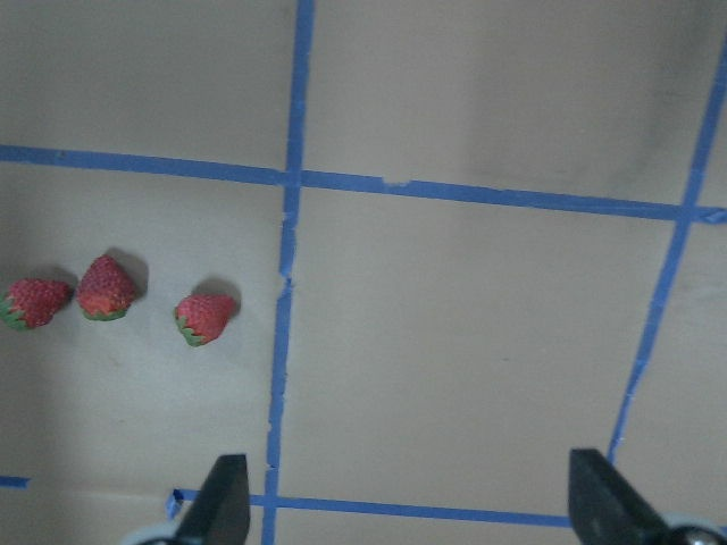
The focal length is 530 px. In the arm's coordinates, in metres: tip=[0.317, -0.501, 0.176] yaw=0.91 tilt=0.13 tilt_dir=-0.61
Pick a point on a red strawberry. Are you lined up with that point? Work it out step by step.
Red strawberry: pixel (31, 301)
Where the gripper would land: (384, 297)
Offset right in the image ~ -0.211 m
Offset up in the image ~ 0.011 m
Image right, in the arm's axes = (cos(yaw), sin(yaw)) = (cos(0.91), sin(0.91)) = (0.614, 0.790)
Image up, in the arm's axes = (-sin(yaw), cos(yaw)) = (-0.790, 0.614)
Move = offset right * image right + offset up * image up = -0.211 * (0.614, 0.790) + 0.011 * (-0.790, 0.614) = (-0.138, -0.160) m
Goal = tip + move = (0.317, -0.501) + (-0.138, -0.160) = (0.179, -0.661) m
Distance to move = sqrt((-0.138)**2 + (-0.160)**2) = 0.211 m
Lined up (within 0.02 m)? 0.211 >= 0.02, so no
